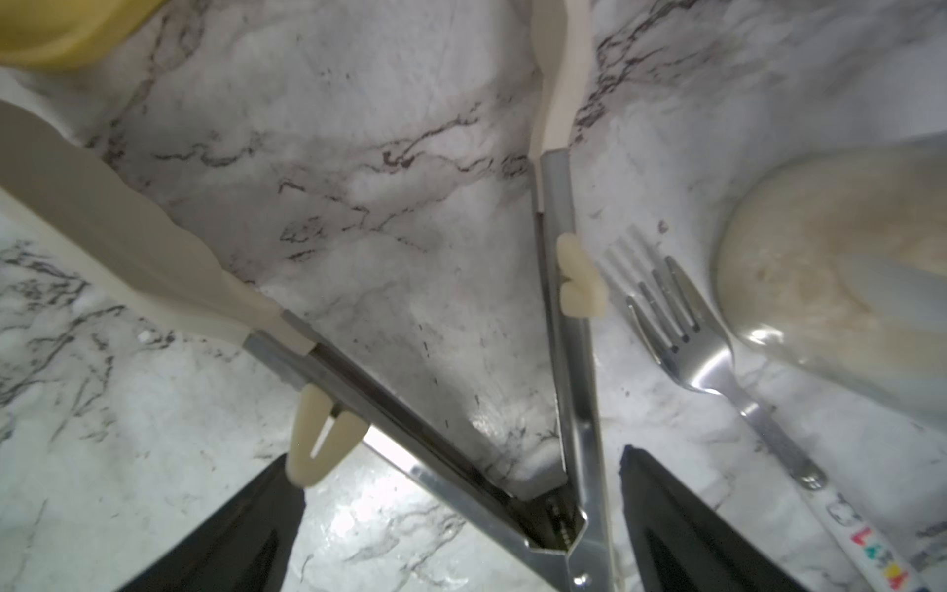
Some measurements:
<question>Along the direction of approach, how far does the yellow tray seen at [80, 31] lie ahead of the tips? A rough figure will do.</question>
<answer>roughly 4 cm</answer>
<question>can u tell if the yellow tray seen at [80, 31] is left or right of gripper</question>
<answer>left</answer>
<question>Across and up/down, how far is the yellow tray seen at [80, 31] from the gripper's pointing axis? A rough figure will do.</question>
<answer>10 cm left, then 11 cm up</answer>
